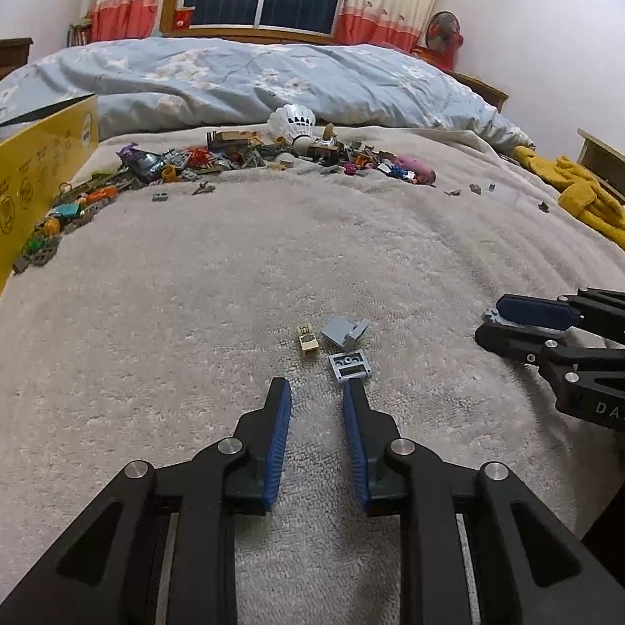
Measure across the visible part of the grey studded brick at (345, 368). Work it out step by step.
Actual size ≈ 1.5 cm
Edge pixels: (333, 371), (367, 363)
Size in the image = √((367 − 333)² + (371 − 363)²) = 35 px
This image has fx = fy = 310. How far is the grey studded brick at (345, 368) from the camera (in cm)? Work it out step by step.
Distance from the camera = focal length × actual size / size in the image = 310 × 1.5 / 35 = 13.3 cm
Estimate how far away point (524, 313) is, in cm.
15.8
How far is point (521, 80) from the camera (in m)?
1.319
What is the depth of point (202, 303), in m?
0.145
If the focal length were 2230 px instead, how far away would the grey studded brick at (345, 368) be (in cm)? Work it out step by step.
Distance from the camera = focal length × actual size / size in the image = 2230 × 1.5 / 35 = 95.6 cm
